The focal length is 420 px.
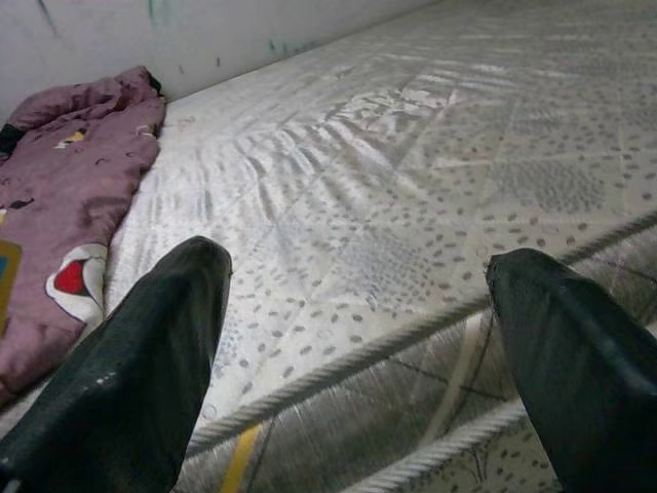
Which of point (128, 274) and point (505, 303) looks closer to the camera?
point (505, 303)

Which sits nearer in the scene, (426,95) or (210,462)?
(210,462)

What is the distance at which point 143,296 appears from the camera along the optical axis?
0.229 ft

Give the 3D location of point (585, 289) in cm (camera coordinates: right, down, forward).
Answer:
(4.5, 0.8, 7.4)

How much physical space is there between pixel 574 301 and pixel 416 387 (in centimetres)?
19.5

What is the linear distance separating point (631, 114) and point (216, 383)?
438mm

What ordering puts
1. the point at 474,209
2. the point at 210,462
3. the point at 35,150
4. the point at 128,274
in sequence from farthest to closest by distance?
the point at 35,150 → the point at 128,274 → the point at 474,209 → the point at 210,462

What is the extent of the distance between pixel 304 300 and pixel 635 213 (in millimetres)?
239

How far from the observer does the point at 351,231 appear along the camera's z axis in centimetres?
37.7

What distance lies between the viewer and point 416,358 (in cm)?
25.3

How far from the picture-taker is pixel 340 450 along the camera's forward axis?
247 mm

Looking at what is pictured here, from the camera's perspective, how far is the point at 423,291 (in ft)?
0.934

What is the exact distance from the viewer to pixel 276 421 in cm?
24.4

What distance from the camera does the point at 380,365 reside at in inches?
9.93

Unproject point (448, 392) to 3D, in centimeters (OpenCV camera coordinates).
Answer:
(7.1, 8.9, 25.3)

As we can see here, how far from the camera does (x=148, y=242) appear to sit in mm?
494

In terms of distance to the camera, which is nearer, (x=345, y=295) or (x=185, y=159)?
(x=345, y=295)

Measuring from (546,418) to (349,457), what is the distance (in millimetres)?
195

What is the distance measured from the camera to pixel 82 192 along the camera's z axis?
63.5 centimetres

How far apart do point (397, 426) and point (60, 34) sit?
147.8 cm

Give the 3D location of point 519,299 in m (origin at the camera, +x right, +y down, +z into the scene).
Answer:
(0.040, 0.011, 0.088)

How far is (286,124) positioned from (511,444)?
1.953ft

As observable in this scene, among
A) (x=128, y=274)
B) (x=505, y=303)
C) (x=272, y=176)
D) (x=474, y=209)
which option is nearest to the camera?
(x=505, y=303)
